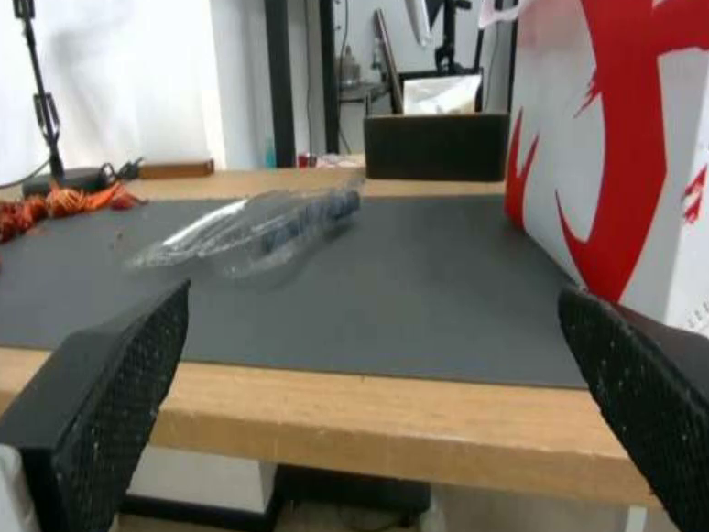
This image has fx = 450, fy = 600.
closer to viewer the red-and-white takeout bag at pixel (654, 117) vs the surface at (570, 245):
the red-and-white takeout bag at pixel (654, 117)
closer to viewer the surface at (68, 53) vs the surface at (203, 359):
the surface at (203, 359)
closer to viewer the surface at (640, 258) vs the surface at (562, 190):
the surface at (640, 258)
